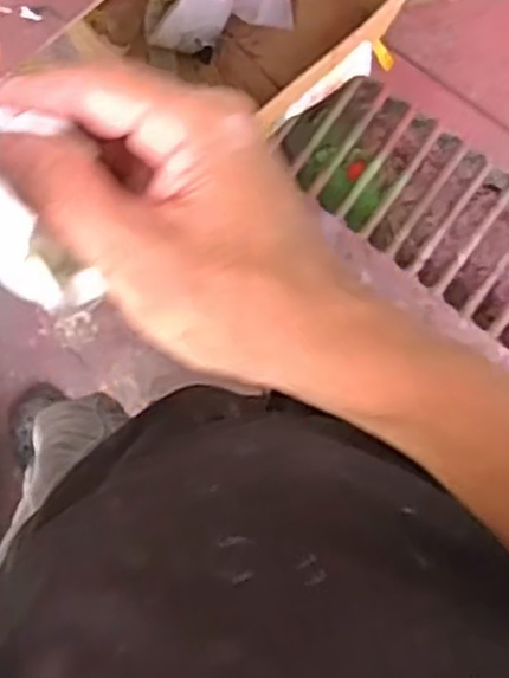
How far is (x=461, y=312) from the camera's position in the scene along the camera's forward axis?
1.391m

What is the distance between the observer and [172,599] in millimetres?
336

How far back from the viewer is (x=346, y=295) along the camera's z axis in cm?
29.2

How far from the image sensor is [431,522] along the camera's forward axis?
38.7 cm

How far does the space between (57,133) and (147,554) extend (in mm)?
170

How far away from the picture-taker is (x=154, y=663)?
0.310m

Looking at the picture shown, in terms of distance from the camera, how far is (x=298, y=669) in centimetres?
29.5

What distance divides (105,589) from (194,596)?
0.046m

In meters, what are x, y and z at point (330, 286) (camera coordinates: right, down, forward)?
(0.024, -0.018, 0.294)

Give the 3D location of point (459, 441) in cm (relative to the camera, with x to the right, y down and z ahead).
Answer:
(6.6, 3.1, 31.3)

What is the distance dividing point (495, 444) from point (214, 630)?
0.110 metres

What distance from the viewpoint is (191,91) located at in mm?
282

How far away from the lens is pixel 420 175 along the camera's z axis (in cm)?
148.2

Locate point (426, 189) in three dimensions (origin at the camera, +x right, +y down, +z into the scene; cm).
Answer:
(28.0, -24.7, 148.4)

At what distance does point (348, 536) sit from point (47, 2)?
514mm

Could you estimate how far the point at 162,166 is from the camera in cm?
28.8
